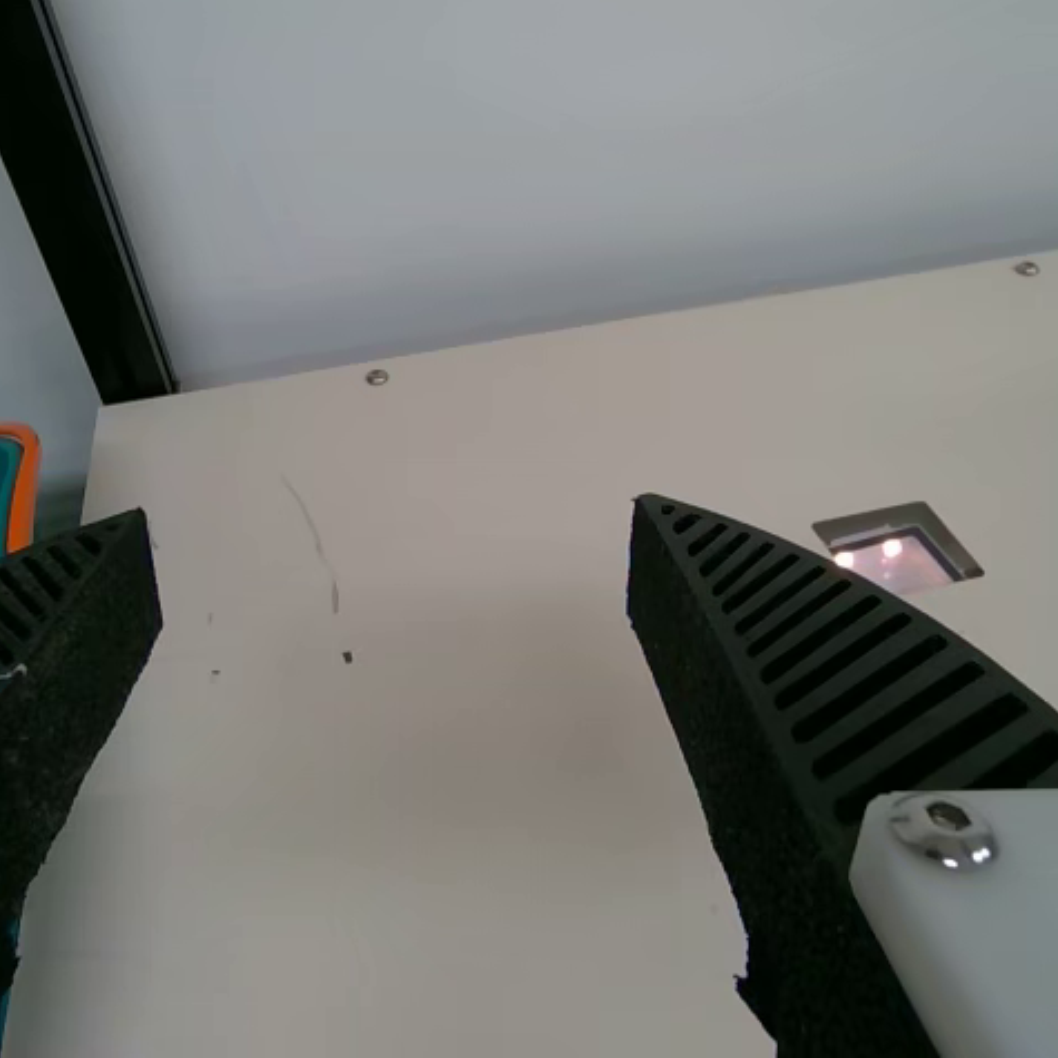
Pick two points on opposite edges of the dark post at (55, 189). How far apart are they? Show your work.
Physical size ≈ 4.3 cm
Opposite edges: (21, 204), (104, 169)
Size in pixels = √((104 - 21)² + (204 - 169)²) = 90 px
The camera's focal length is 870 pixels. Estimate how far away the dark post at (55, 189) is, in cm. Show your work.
Distance = focal length · physical size / size in pixels = 870 · 4.3 / 90 = 41.6 cm
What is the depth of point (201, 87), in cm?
44.0
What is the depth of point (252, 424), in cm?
47.6
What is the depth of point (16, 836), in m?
0.09
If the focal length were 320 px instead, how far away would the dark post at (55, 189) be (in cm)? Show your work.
Distance = focal length · physical size / size in pixels = 320 · 4.3 / 90 = 15.3 cm
